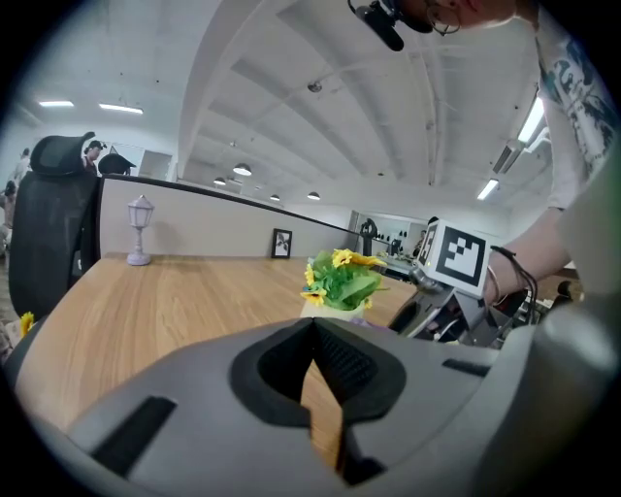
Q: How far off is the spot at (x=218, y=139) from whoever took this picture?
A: 3.5 m.
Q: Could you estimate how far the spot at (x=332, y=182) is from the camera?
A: 6.0 m.
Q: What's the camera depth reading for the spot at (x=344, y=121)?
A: 2.8 m.
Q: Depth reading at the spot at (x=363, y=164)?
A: 4.6 m.
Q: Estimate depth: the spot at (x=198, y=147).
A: 3.7 m.
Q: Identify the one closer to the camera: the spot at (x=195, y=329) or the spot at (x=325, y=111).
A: The spot at (x=195, y=329).
